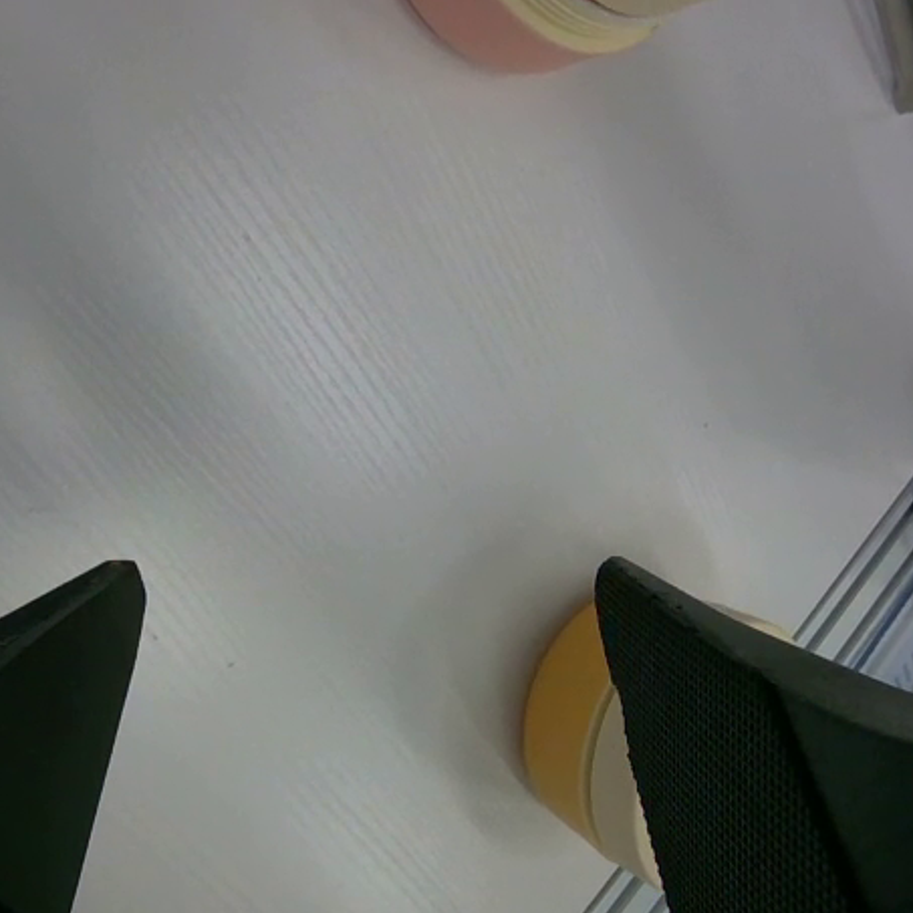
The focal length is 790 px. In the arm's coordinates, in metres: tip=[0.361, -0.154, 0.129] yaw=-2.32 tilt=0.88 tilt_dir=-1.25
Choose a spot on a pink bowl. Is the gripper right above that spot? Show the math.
Pink bowl: pixel (470, 23)
Where the gripper would land: (187, 500)
Gap right in the image ≈ 0.086 m
Gap up in the image ≈ 0.147 m
Image right, in the arm's axes = (cos(yaw), sin(yaw)) = (cos(-2.32), sin(-2.32)) = (-0.681, -0.732)
Image up, in the arm's axes = (-sin(yaw), cos(yaw)) = (0.732, -0.681)
Move = gap right × image right + gap up × image up = 0.086 × (-0.681, -0.732) + 0.147 × (0.732, -0.681) = (0.049, -0.163) m
New position = tip + move = (0.361, -0.154) + (0.049, -0.163) = (0.410, -0.317) m
Length of the move = √(0.049² + (-0.163)²) = 0.170 m
Lined up (within 0.02 m)? 0.170 ≥ 0.02, so no
